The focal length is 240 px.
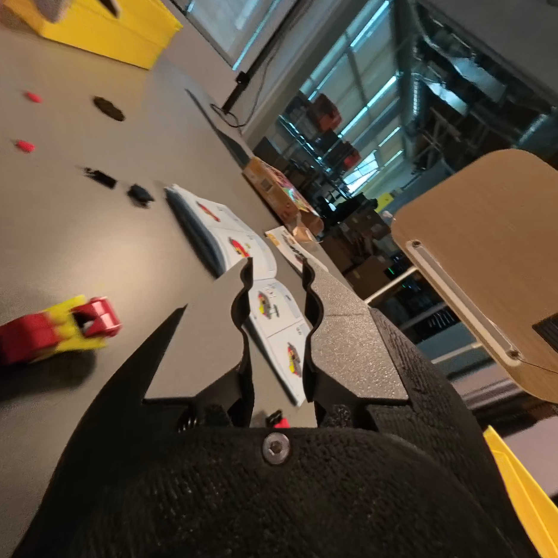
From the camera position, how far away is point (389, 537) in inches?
1.53

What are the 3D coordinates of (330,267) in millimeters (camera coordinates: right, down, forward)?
(125, -29, 589)

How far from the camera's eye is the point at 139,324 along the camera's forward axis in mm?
156

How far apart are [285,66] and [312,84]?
1.171m

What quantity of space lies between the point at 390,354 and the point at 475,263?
395mm

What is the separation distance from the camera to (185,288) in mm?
204

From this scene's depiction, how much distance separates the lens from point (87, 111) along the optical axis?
257 mm

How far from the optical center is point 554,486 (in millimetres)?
2925

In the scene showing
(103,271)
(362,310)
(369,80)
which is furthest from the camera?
(369,80)

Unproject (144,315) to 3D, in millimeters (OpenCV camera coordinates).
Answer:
(-91, 24, 162)

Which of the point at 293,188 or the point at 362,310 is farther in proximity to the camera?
the point at 293,188

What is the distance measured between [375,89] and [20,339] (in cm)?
615.7

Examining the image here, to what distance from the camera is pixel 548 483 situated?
9.721ft

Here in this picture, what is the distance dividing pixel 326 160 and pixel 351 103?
1163mm

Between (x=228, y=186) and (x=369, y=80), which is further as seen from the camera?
(x=369, y=80)

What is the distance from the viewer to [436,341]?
4130 millimetres

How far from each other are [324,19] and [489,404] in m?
4.064

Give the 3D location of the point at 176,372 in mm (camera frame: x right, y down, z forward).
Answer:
(-30, 27, 70)

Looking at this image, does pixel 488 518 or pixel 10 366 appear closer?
pixel 488 518

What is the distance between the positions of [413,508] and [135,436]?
59mm

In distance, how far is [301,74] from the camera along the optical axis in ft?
9.975

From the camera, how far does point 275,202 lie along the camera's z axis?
1.651ft

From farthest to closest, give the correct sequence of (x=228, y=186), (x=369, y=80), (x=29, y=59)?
(x=369, y=80)
(x=228, y=186)
(x=29, y=59)
